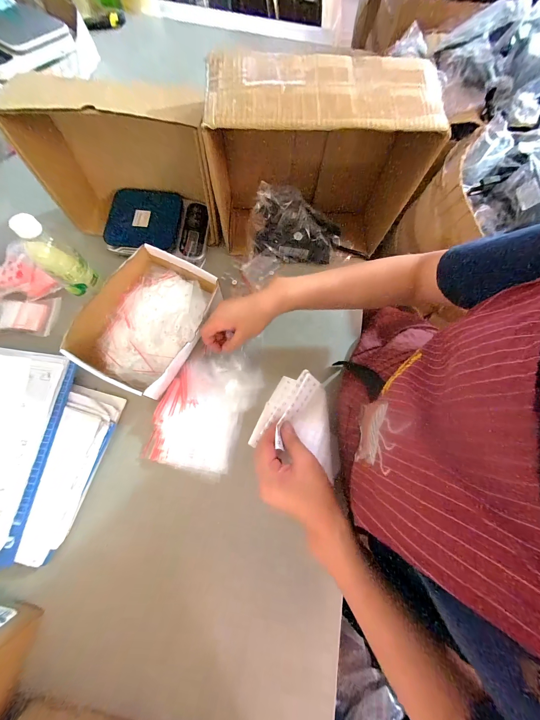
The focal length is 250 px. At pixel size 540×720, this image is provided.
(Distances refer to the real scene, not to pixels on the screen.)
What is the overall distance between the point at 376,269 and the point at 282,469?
30.8 cm

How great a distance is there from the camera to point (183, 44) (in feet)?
2.779

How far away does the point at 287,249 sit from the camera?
1.649 ft

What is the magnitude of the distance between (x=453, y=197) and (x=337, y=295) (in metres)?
0.344

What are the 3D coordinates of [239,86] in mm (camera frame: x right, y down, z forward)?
(-38, -341, 314)

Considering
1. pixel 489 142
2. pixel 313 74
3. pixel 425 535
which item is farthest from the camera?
pixel 489 142

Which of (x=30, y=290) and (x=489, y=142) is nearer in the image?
(x=30, y=290)

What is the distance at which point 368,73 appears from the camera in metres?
0.319

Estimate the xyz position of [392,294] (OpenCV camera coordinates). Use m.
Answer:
(0.186, -0.100, 0.383)

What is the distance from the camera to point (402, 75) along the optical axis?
1.065 feet

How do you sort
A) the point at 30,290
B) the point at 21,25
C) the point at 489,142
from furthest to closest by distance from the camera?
the point at 21,25
the point at 489,142
the point at 30,290

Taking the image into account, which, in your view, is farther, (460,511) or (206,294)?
(206,294)

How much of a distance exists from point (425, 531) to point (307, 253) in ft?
1.545

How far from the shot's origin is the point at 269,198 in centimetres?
43.6

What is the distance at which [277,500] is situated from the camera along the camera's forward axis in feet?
0.939

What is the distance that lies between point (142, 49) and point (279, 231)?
995 millimetres

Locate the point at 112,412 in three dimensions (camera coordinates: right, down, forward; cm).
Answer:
(-26.6, 8.9, 42.6)

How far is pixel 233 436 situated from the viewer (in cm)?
43.2

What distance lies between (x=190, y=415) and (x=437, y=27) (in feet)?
3.963

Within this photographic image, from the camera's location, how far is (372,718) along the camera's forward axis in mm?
356

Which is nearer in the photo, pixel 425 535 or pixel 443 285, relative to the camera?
pixel 425 535

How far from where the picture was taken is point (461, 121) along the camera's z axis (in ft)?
1.945

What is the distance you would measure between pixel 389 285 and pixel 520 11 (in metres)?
0.784
